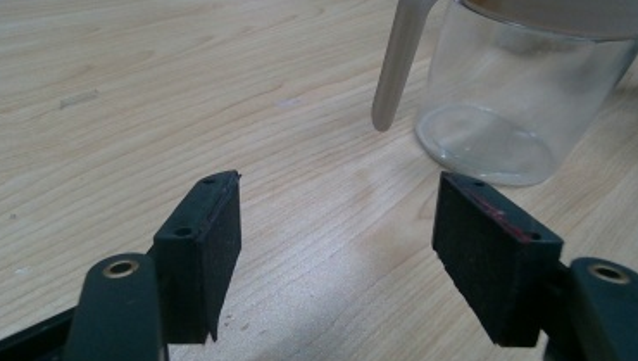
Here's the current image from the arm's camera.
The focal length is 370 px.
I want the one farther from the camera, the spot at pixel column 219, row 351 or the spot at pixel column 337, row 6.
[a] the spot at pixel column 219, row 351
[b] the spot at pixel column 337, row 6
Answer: [b] the spot at pixel column 337, row 6
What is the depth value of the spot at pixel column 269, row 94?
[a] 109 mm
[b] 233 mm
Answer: [b] 233 mm
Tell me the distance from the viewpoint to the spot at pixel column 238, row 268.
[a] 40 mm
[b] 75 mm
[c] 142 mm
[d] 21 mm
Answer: [c] 142 mm
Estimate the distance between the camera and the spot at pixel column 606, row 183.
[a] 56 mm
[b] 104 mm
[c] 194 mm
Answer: [c] 194 mm
